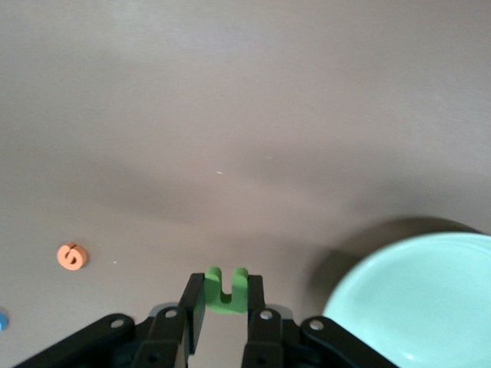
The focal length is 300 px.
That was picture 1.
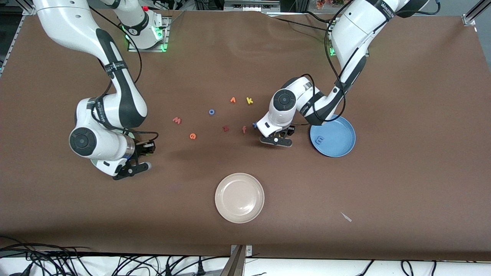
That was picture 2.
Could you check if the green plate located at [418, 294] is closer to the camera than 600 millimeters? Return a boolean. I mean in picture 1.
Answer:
True
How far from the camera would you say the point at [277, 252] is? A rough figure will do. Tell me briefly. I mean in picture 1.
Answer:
267 millimeters, roughly.
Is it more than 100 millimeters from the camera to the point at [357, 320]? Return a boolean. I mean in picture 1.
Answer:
True
